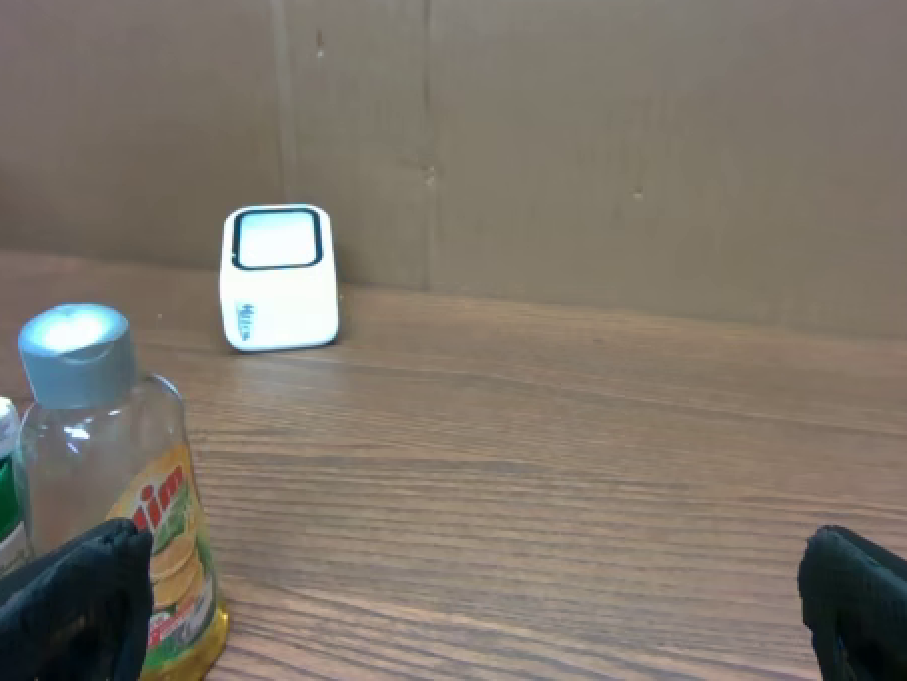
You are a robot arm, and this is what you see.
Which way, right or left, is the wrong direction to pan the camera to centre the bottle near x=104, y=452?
Right
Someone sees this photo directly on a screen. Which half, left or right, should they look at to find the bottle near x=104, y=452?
Left
